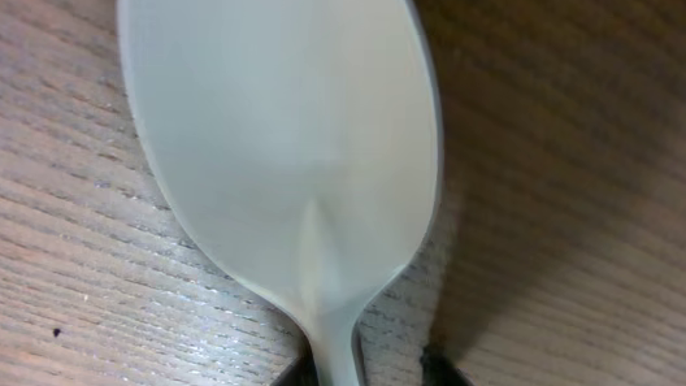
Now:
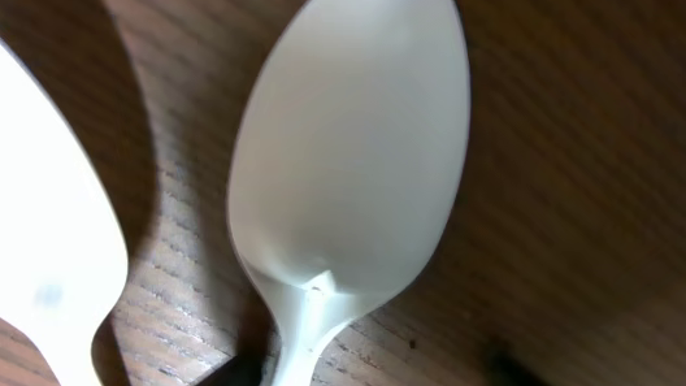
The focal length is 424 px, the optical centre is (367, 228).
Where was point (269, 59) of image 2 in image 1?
out of view
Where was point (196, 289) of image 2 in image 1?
moved
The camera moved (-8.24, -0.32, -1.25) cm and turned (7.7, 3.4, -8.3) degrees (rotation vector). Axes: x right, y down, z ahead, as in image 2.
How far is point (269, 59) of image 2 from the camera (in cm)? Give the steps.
Same point in image 1: out of view, so can't triangulate
Depth ≈ 6.6 cm
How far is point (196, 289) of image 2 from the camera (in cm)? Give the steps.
Same point in image 1: it moved, so can't triangulate
Depth ≈ 8.6 cm
